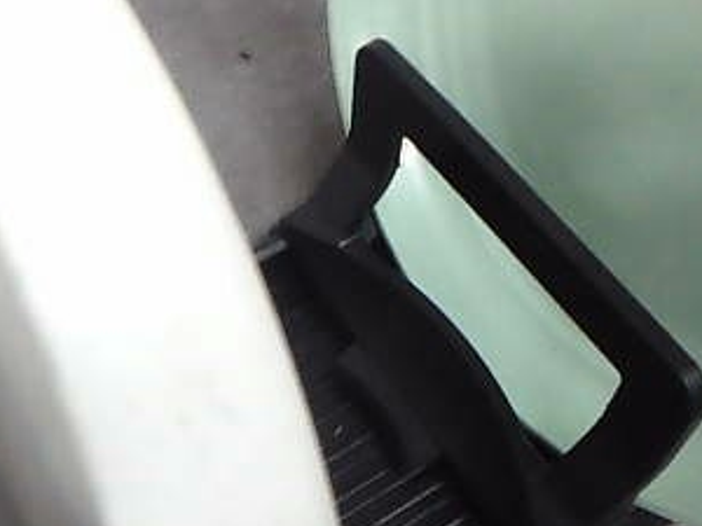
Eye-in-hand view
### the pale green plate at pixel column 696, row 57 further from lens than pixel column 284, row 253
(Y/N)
N

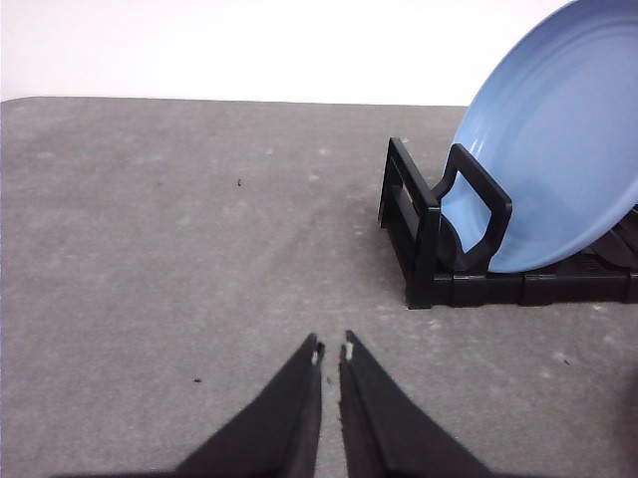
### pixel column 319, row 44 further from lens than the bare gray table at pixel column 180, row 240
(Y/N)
Y

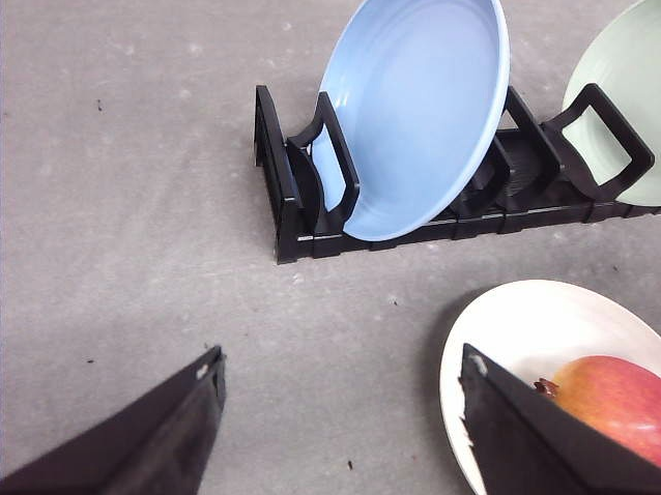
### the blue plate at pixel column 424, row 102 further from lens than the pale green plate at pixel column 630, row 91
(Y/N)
N

